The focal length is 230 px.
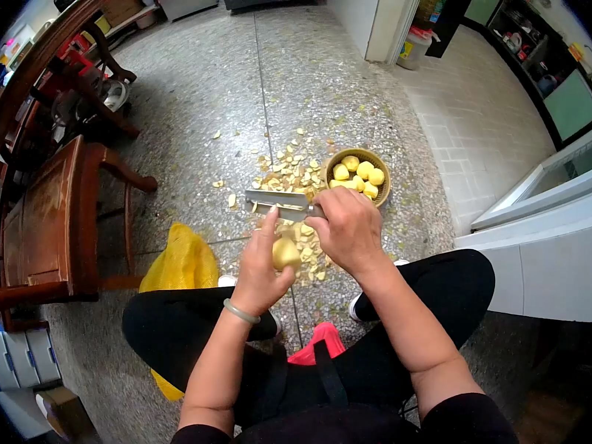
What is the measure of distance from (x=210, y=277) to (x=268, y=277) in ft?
1.396

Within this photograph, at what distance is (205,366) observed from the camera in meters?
0.257

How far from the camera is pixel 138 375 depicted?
644mm

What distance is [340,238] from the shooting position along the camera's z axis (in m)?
0.258

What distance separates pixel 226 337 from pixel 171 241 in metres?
0.464

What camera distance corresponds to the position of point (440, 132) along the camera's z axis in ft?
2.706

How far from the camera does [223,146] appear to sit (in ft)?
2.583

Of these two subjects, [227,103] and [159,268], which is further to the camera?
[227,103]

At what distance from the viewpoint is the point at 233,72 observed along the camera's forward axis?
2.832 ft

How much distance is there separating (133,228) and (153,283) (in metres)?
0.315

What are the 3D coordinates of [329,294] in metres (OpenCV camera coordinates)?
(0.105, 0.225, 0.677)

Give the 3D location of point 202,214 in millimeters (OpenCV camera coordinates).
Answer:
(-322, -28, 740)

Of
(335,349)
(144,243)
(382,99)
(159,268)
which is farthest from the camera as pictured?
(382,99)

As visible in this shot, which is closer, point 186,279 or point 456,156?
point 186,279

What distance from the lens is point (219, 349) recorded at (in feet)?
0.869

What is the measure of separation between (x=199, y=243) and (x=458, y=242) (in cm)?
88.8

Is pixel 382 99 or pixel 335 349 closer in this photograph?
pixel 335 349

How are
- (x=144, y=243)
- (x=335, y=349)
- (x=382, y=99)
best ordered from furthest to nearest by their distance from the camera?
(x=382, y=99), (x=144, y=243), (x=335, y=349)

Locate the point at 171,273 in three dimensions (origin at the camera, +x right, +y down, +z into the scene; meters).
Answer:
(-0.362, 0.150, 0.579)

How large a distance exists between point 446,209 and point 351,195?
0.666 metres

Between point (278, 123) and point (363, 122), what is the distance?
32.4cm

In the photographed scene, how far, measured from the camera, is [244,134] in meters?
0.793

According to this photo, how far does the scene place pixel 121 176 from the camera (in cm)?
60.8
